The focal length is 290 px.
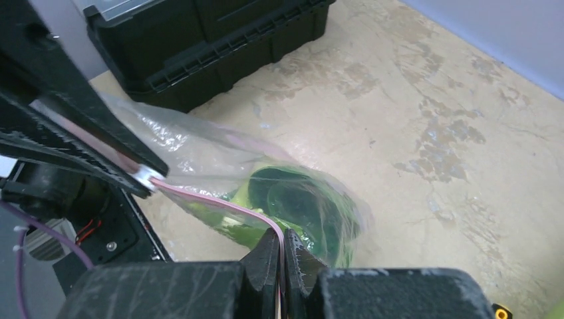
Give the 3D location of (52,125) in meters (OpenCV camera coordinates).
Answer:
(-0.094, -0.015, 0.114)

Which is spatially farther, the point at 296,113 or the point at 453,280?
the point at 296,113

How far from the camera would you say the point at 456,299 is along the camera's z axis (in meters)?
0.03

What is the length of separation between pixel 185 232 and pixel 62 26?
44.5cm

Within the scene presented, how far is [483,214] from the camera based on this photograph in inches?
17.31

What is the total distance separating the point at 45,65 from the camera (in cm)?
10.7

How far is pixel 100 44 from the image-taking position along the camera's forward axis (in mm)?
382

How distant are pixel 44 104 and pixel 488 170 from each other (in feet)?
1.84

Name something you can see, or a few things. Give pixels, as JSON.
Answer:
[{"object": "food", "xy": [293, 207]}, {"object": "zip-top bag", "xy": [200, 153]}]

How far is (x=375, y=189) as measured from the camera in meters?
0.46

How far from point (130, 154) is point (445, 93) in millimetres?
568

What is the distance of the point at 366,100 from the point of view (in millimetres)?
542

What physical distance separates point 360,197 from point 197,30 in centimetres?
35.3

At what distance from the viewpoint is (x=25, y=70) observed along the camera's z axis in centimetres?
10.4

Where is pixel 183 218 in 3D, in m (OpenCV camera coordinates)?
(-0.162, 0.087, 0.453)

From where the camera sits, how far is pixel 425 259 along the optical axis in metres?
0.41

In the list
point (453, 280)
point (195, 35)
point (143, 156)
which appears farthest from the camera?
point (195, 35)

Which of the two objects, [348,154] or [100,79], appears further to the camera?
[100,79]
